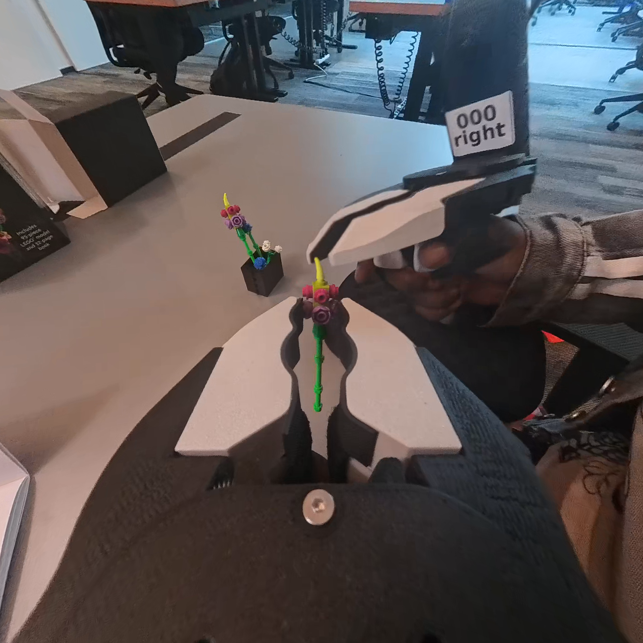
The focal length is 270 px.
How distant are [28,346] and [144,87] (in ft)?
13.63

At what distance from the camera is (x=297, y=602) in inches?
1.54

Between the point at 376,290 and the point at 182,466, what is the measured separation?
0.23 meters

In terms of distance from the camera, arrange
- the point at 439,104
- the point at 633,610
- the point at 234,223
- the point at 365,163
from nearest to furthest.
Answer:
1. the point at 633,610
2. the point at 234,223
3. the point at 365,163
4. the point at 439,104

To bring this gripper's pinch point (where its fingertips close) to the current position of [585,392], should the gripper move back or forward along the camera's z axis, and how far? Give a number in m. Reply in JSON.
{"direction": "forward", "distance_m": 0.222}

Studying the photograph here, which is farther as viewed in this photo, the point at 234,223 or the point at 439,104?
the point at 439,104

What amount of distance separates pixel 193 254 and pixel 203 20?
97.40 inches

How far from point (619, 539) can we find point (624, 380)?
10.2 centimetres

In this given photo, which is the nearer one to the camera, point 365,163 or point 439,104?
point 365,163

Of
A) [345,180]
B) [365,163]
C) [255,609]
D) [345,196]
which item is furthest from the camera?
[365,163]

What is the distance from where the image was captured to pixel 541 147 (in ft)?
6.67

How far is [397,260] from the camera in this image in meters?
0.17

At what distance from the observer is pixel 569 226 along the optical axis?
6.62 inches

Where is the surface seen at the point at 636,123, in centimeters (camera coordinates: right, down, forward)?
(262.2, -165.1, 224.9)

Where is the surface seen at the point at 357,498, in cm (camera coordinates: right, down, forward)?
(0.7, 3.3, 5.1)

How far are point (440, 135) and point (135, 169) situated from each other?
53.5cm

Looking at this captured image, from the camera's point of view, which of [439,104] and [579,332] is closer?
[579,332]

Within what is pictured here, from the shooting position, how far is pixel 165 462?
60mm

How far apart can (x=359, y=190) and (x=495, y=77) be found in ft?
0.87

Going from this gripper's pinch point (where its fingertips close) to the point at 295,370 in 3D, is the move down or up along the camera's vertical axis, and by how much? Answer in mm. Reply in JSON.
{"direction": "down", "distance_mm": 52}

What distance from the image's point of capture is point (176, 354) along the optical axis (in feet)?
0.79

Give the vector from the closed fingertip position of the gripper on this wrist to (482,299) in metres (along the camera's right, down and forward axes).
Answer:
(0.118, -0.006, 0.052)

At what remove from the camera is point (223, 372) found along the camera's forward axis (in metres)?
0.08

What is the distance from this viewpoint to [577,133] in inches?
85.58

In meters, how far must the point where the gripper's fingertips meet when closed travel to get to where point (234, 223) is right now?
0.15

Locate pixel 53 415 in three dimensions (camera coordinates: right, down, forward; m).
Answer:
(-0.209, 0.073, 0.210)

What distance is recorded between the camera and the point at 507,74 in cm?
14.8
